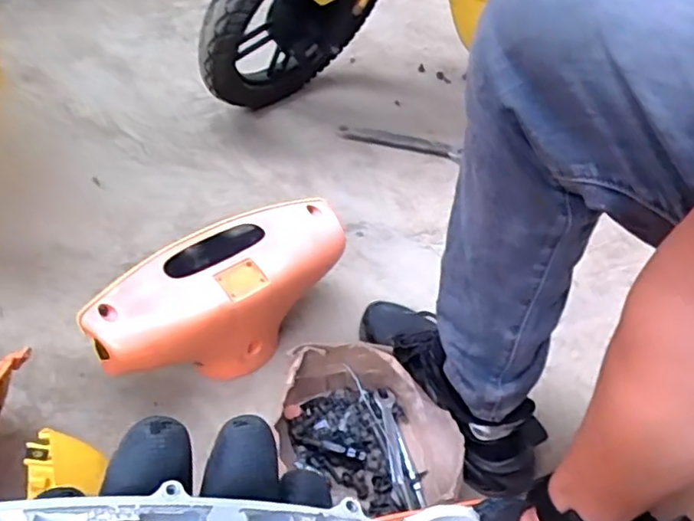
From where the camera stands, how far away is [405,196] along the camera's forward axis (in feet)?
3.239

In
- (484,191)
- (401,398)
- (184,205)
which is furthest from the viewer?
(184,205)

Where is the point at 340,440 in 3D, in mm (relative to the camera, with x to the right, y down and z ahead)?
(-7, 197, 663)

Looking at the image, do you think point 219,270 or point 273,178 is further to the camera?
point 273,178

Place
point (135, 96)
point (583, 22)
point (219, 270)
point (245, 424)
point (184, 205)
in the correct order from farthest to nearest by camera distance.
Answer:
point (135, 96)
point (184, 205)
point (219, 270)
point (583, 22)
point (245, 424)

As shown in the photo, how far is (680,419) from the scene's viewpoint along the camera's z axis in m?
0.328

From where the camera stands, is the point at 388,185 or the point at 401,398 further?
the point at 388,185

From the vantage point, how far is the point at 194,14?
1454 mm

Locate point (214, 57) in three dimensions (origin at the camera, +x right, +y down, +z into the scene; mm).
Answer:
(-205, -315, 939)

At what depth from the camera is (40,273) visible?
33.36 inches

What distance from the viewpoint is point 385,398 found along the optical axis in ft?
2.310

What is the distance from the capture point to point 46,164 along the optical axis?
97.1cm

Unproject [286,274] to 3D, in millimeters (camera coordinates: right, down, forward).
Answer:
(-67, 16, 668)

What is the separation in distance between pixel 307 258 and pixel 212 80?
1.520 feet

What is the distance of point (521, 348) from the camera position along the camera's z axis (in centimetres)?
54.4

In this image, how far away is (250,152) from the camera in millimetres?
1067

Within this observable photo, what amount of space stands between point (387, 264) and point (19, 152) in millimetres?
619

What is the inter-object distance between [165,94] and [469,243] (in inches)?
33.91

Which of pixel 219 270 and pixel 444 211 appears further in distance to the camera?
pixel 444 211

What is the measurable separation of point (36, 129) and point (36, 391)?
20.83 inches

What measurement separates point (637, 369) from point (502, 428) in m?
0.293

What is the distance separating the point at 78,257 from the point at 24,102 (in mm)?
416

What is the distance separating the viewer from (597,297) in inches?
33.94
